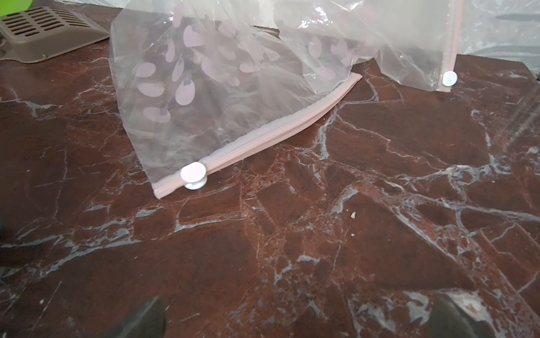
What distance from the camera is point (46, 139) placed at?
25.4cm

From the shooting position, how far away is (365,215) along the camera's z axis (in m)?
0.20

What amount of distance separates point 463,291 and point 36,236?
284 mm

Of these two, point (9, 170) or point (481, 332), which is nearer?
point (481, 332)

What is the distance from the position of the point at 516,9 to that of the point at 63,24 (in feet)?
1.89

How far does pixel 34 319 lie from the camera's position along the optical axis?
0.17m

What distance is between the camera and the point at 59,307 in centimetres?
17.2

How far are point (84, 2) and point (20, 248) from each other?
1.411ft

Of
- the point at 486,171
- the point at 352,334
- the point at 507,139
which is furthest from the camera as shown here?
the point at 507,139

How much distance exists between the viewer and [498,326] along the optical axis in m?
0.16

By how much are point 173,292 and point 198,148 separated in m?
0.10

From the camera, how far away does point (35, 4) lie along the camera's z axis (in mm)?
409

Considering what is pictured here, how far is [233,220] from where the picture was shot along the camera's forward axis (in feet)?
0.67

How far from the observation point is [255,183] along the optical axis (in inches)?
8.83

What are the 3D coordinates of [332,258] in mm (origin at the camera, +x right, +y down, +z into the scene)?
(44, 56, 185)

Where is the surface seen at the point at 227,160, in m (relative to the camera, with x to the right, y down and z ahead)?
(-0.029, -0.006, 0.199)

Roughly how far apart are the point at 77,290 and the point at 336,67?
0.28m

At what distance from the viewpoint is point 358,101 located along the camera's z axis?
289mm

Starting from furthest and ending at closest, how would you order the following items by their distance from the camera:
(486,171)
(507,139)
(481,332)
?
(507,139)
(486,171)
(481,332)

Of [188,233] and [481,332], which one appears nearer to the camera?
[481,332]

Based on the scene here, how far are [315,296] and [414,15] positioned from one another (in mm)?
284

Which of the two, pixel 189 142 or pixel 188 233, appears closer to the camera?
pixel 188 233

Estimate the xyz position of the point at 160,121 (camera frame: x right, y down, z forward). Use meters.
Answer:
(-0.097, -0.041, 0.254)
